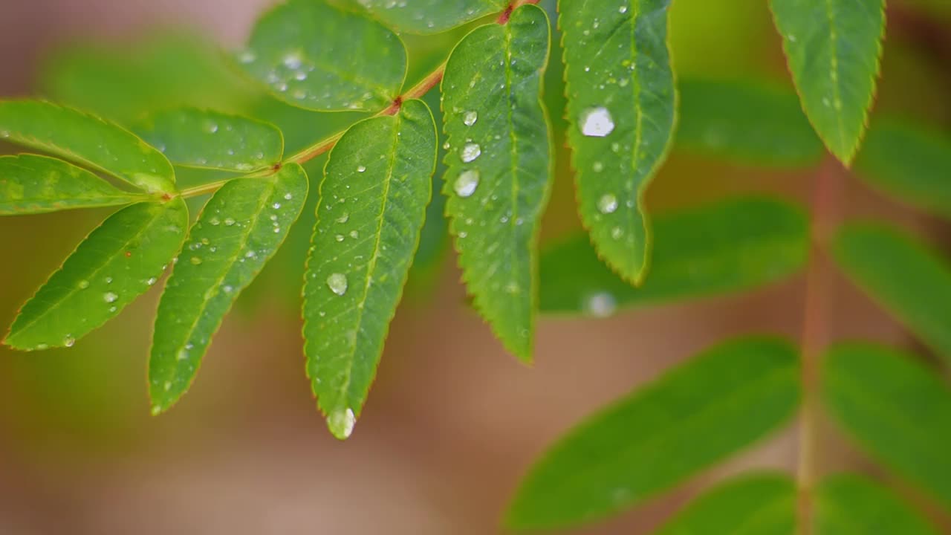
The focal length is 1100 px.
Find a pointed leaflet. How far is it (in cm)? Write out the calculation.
Location: (363, 251)
Edge pixels: (332, 431), (403, 103)
Apparent size = √((403 - 332)² + (431 - 103)²) = 336 px
Physical size ≈ 4.0 cm
Depth = focal length · physical size / apparent size = 1100 · 4.0 / 336 = 13.1 cm
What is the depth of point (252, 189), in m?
0.134
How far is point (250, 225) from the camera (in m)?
0.132
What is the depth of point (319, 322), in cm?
13.0
